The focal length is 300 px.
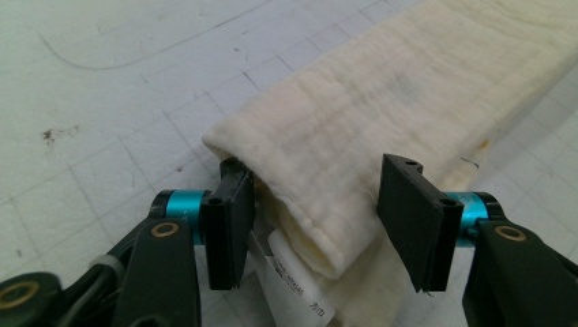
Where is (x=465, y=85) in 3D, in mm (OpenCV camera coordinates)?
(73, -33, 122)

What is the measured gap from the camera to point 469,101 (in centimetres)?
11.8

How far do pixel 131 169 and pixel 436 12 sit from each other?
154 mm

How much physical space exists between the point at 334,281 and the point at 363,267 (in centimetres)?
1.1

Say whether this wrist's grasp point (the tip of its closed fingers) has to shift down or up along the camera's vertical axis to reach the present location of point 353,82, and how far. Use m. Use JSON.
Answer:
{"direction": "up", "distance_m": 0.040}

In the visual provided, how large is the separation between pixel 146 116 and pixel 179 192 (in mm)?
61

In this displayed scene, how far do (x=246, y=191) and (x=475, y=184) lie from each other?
3.94 inches

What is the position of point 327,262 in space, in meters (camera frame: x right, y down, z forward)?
(0.010, 0.026, 0.078)

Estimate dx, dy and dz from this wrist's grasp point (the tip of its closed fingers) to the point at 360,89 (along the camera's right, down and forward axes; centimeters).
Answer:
(1.9, -3.7, 0.6)

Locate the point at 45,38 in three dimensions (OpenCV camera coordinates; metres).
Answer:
(-0.112, -0.058, 0.136)

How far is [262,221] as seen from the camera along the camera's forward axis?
0.090 m

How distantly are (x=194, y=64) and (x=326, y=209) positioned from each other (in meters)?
0.096

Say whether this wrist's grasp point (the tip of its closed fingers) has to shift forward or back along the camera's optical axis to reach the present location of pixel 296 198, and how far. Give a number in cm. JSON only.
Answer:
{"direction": "back", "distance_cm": 3.2}

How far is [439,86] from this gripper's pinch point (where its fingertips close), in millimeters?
67

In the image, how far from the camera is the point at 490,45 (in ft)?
0.433

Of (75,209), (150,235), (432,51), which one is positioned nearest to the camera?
(150,235)

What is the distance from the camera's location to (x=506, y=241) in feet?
0.200

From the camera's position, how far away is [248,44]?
14.6 centimetres

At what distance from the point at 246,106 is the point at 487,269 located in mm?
78

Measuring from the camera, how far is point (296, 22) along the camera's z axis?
0.510 feet

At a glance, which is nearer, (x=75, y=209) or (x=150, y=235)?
(x=150, y=235)

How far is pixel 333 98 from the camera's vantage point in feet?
0.373

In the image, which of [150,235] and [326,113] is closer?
[150,235]

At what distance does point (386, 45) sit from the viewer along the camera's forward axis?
129 millimetres

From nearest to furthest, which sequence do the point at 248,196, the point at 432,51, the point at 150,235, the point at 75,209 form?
the point at 150,235 < the point at 248,196 < the point at 75,209 < the point at 432,51

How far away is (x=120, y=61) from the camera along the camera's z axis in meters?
0.134

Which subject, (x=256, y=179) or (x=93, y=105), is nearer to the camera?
(x=256, y=179)
